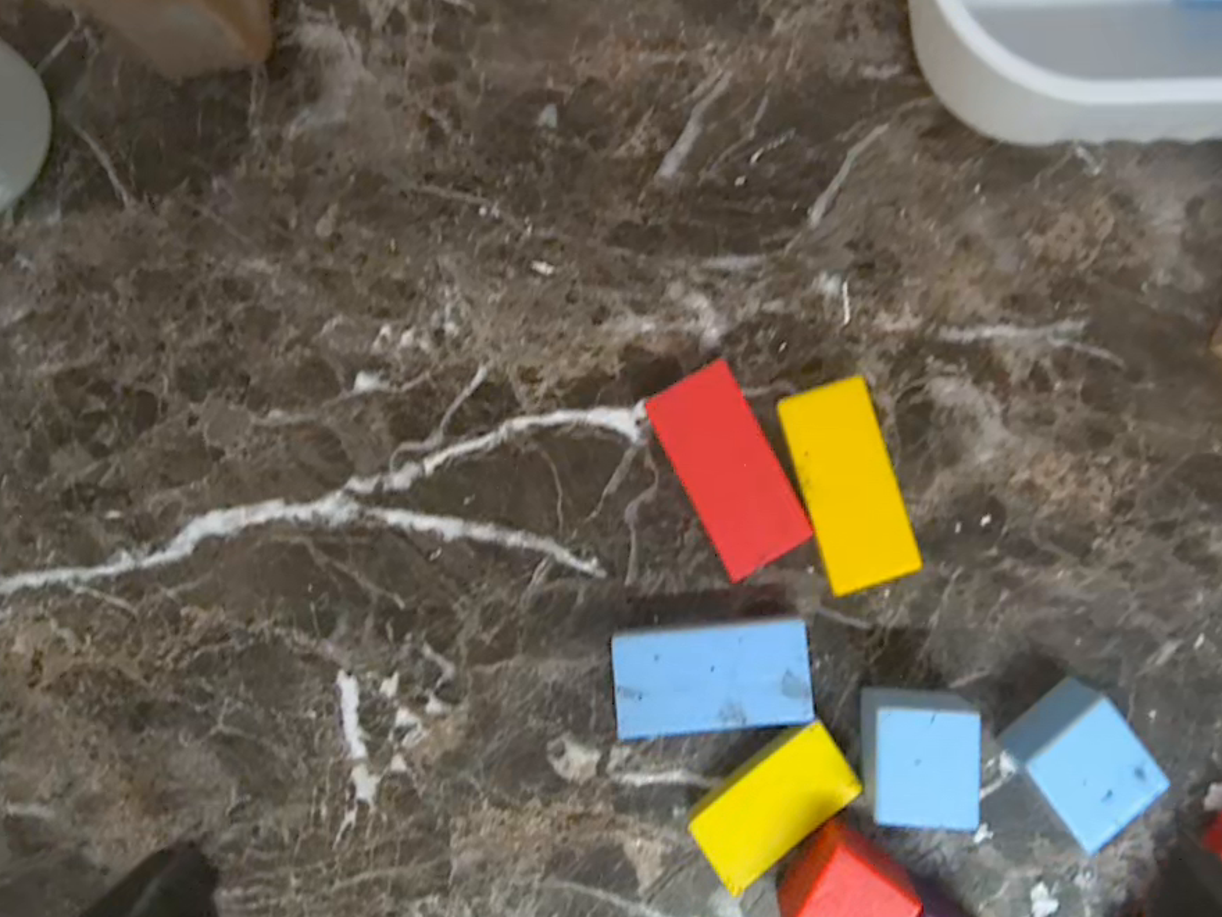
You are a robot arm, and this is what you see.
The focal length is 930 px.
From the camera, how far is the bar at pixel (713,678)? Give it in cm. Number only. 28.4
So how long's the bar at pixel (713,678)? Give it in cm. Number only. 5.9
